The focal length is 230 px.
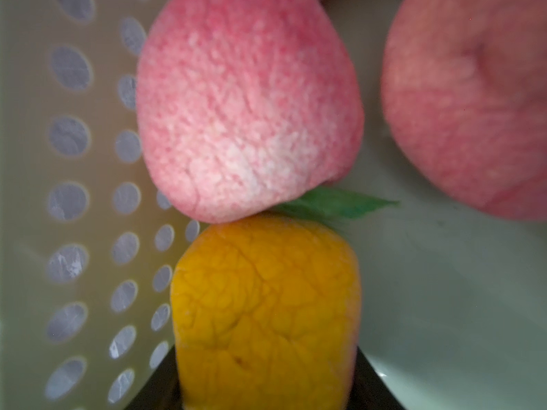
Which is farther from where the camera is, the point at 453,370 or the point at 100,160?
the point at 453,370

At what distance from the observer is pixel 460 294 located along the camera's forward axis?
3.52 inches

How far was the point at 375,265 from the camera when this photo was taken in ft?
0.321

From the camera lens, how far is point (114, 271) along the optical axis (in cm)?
7.3

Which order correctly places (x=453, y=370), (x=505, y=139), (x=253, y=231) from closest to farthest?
(x=505, y=139)
(x=253, y=231)
(x=453, y=370)

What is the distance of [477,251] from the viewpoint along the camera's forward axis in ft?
0.284

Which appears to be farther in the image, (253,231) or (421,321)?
(421,321)

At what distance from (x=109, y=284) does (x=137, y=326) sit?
22 mm

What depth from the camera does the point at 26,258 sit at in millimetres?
52

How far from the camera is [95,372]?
72 millimetres

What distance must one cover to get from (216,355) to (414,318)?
8.0 cm

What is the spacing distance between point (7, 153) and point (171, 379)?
0.209 ft

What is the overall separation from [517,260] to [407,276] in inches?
1.35

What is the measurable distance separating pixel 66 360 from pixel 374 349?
10.9 cm

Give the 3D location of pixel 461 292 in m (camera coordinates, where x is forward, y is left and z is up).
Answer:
(0.089, -0.070, -0.030)

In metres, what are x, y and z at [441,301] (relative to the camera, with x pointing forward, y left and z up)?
(0.092, -0.064, -0.034)

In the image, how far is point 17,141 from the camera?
4.7cm

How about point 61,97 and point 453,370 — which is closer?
point 61,97

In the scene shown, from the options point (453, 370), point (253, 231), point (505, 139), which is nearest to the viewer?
point (505, 139)

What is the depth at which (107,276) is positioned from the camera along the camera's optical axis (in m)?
0.071

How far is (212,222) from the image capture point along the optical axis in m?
0.068

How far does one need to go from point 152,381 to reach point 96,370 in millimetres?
26

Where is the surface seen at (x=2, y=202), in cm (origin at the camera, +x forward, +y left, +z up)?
(4.7, 5.7, 0.0)
